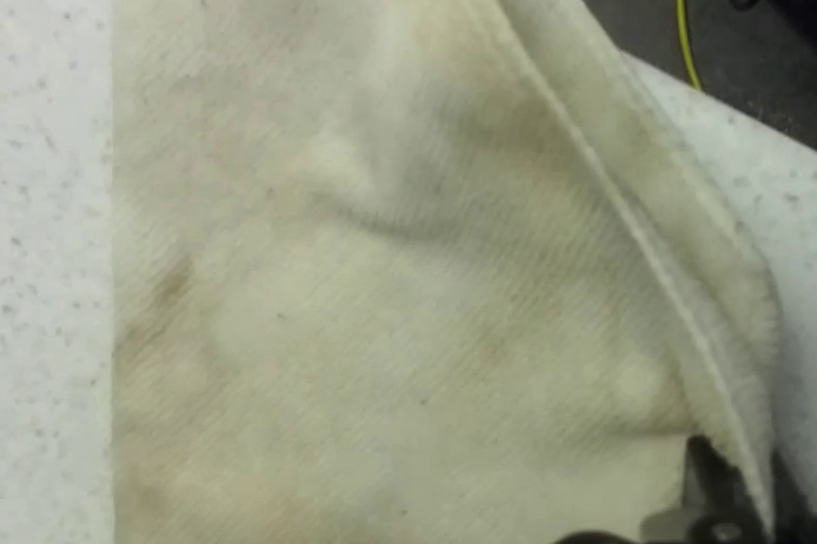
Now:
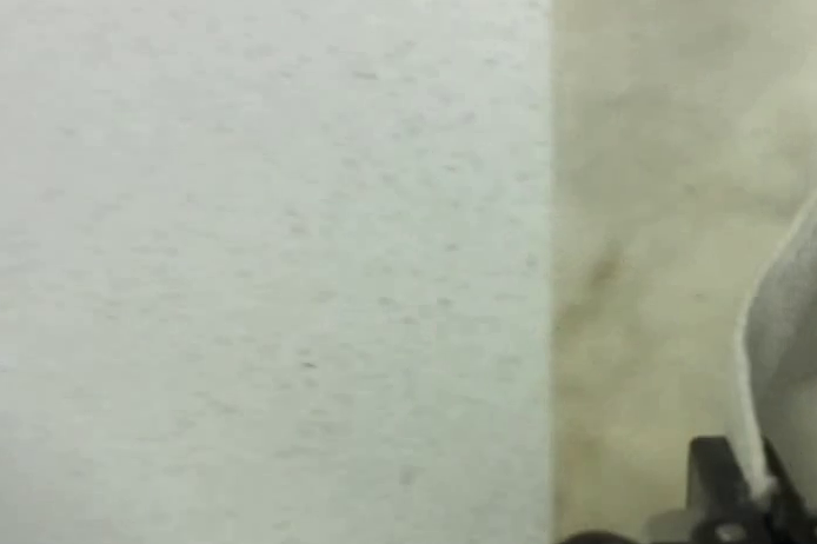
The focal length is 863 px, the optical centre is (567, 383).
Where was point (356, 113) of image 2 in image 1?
out of view
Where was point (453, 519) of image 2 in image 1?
out of view
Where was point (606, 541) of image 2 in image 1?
on the gripper
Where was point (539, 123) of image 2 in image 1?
[120, 96]
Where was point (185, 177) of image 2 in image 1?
out of view
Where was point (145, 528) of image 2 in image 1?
out of view
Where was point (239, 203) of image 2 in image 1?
out of view
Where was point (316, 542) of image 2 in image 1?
out of view
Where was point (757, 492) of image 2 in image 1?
on the gripper
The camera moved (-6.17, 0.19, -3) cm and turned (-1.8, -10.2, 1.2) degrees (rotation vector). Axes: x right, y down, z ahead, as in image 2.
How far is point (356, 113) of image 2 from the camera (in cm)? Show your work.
Same point in image 1: out of view, so can't triangulate
Depth by eye ≈ 26.7 cm
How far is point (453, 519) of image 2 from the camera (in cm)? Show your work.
Same point in image 1: out of view, so can't triangulate
Depth by eye ≈ 27.2 cm
